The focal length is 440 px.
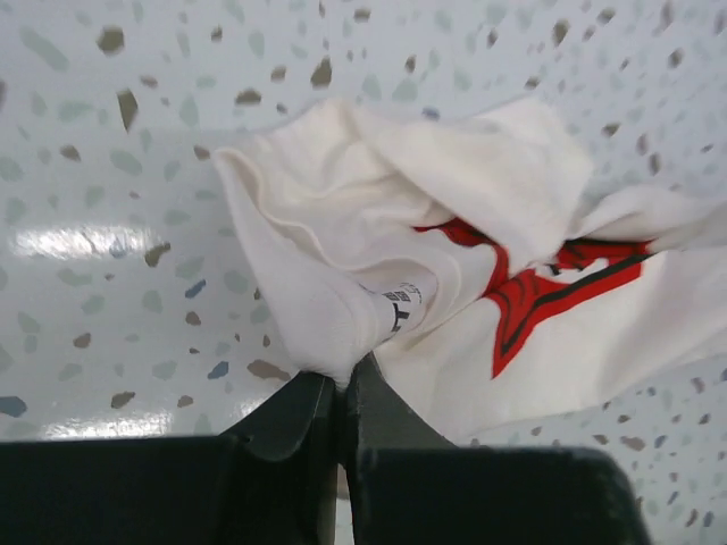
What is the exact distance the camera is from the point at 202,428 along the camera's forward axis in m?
0.298

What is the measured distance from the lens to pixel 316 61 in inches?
12.91

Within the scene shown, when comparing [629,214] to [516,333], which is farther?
[629,214]

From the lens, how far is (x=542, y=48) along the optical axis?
39.0 cm

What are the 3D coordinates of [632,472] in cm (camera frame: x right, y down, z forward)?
(24.5, 18.4, 41.1)

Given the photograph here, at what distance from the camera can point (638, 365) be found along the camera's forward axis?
14.31 inches

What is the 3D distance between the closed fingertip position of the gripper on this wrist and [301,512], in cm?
9.4

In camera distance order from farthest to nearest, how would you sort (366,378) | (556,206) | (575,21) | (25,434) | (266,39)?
(575,21) → (556,206) → (266,39) → (25,434) → (366,378)

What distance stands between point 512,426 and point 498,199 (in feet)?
0.622

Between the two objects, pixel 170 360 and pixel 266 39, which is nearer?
pixel 170 360

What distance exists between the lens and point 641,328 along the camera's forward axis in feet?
1.193

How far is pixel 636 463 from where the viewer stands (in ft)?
1.353

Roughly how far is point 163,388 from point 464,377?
0.683 feet

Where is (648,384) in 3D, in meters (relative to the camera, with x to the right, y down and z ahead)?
(0.265, 0.103, 0.419)

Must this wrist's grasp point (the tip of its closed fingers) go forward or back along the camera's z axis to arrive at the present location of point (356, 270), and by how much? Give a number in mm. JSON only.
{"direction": "forward", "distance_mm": 127}

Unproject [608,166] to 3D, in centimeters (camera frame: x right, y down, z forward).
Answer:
(22.1, -10.3, 41.0)

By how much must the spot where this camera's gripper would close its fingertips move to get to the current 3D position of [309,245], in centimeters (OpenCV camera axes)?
(-3.1, -4.4, 13.4)

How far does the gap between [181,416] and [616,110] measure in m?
0.454

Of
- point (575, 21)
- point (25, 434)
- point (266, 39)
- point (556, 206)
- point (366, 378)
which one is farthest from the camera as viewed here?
point (575, 21)

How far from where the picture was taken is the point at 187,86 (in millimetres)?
300

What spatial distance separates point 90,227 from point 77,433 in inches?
5.12

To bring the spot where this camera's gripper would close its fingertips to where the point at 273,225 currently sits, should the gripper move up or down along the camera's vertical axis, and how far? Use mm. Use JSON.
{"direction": "up", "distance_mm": 56}

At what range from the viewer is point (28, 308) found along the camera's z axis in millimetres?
269

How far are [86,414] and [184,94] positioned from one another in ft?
0.719

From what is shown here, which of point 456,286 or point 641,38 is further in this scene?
point 641,38

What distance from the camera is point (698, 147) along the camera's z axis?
446mm

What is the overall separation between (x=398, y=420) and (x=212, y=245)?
0.830 ft
